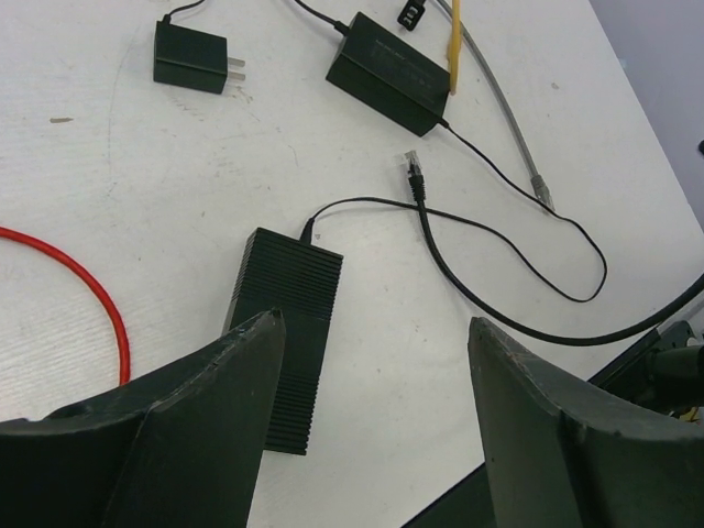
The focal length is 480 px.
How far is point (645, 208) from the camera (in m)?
0.616
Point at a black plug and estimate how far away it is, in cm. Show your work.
Pixel: (193, 65)
Endpoints: (154, 47), (243, 65)
Apparent size = √((243 − 154)² + (65 − 47)²) = 91 px
True size ≈ 6.6 cm
Depth = focal length × true size ÷ apparent size = 480 × 6.6 ÷ 91 = 34.8 cm
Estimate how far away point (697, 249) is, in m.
0.654
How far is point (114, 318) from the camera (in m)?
0.287
